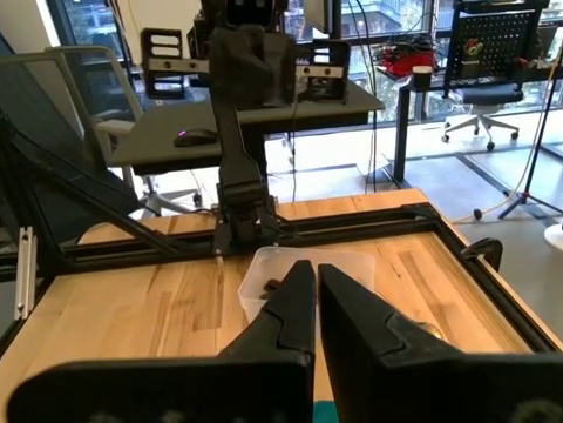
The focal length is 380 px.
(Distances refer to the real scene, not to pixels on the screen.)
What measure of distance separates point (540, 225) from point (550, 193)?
0.44 m

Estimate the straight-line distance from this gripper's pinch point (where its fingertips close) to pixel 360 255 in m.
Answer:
0.53

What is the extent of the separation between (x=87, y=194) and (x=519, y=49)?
2338mm

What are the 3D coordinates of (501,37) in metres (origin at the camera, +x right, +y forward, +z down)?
(1.186, 2.011, -0.939)

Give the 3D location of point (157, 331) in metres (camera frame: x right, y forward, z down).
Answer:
(-0.183, 0.564, 0.178)

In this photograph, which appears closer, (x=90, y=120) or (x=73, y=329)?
(x=73, y=329)

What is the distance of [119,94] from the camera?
199.7 centimetres

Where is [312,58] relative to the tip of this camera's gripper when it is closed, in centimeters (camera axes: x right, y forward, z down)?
(1.7, 25.1, -16.4)

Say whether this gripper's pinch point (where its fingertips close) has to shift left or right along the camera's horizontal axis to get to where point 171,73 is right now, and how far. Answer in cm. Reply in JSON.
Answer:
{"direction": "left", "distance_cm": 10.9}

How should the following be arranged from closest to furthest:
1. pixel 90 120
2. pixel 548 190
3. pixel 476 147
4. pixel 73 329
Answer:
pixel 73 329 → pixel 90 120 → pixel 548 190 → pixel 476 147

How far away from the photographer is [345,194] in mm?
2666

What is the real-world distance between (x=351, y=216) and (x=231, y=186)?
26.4cm

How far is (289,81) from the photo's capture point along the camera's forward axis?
32.5 cm

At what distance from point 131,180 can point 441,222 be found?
5.113 ft

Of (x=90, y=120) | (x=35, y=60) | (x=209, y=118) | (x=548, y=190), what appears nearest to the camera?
(x=209, y=118)

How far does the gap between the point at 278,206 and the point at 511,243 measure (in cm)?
182.0

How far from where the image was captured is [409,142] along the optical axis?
350.7cm

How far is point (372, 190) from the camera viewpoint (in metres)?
2.68

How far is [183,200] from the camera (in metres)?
2.49

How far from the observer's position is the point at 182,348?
534mm

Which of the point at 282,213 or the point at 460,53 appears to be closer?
the point at 282,213

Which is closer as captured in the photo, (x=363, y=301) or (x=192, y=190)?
(x=363, y=301)

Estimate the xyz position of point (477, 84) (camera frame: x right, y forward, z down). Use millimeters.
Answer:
(1129, 2152, -732)

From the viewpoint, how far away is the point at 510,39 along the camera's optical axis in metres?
2.03

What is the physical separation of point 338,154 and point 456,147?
107.2 centimetres

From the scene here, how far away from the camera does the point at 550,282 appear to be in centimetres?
182.0

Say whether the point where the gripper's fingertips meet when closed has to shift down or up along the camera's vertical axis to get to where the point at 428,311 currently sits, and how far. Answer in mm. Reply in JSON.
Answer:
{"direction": "down", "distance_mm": 129}
